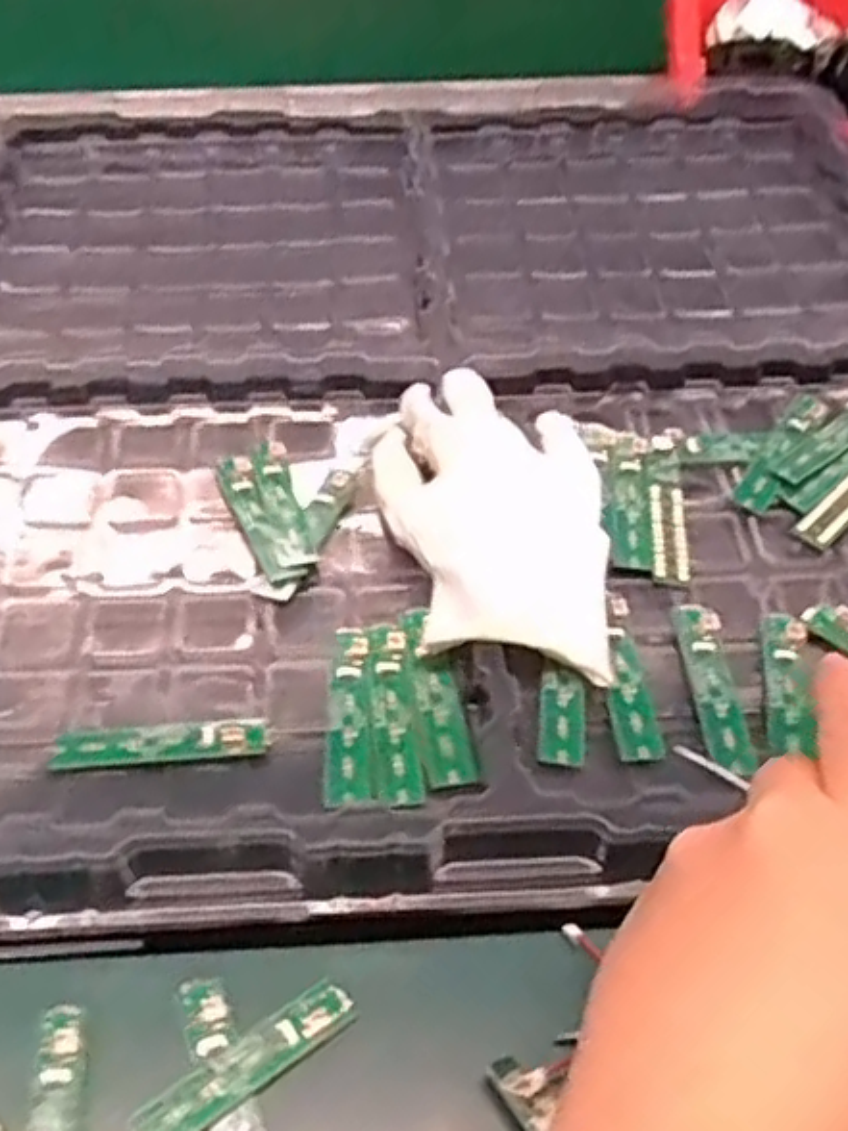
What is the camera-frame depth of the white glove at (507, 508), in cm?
48.1
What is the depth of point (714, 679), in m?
0.44
